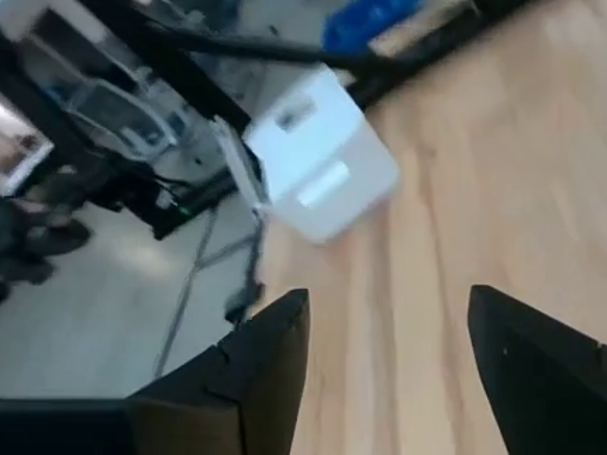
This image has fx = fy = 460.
**Does point (431, 427) or point (358, 151) sit farther from the camera? Reply in plain English.**
Of point (431, 427) and point (358, 151), the camera is farther from point (358, 151).

**Please report how much more distance separates the camera from point (179, 262) than from point (449, 362). No need to be exact. Reply in plain English.**
The range offset of point (179, 262) beyond point (449, 362) is 101 in.

**From this vantage point, how far off is point (86, 147)? No need to be exact. Reply in plain English.**
Judging by eye, point (86, 147) is 27 in from the camera.

**Depth estimate for point (228, 7), please. No need to be exact. Reply in plain English.**
The range from the camera to point (228, 7) is 165 in.

**Could you estimate how far point (492, 309) is from the camera? No need to be exact. Reply in plain English.**
The depth of point (492, 309) is 3 in.

**Checking: how far is point (492, 309) from point (86, 147)? No need to be exact. Reply in plain English.**
The direct distance between point (492, 309) and point (86, 147) works out to 28 in.

